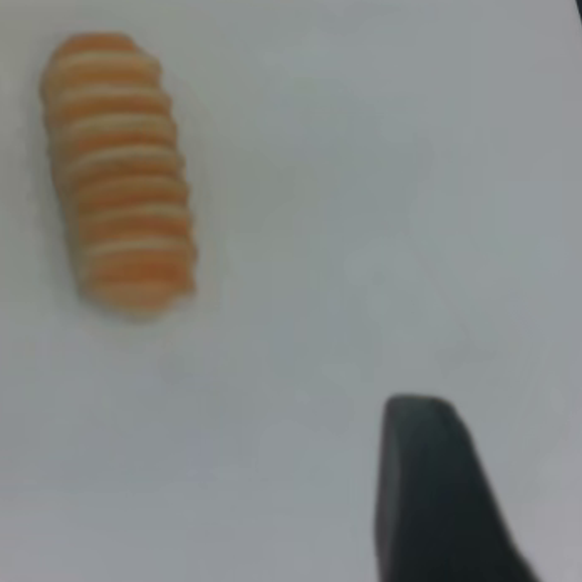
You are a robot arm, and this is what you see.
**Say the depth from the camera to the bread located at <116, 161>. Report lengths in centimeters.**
about 47.9 centimeters

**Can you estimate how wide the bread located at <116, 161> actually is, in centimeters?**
about 6.0 centimeters

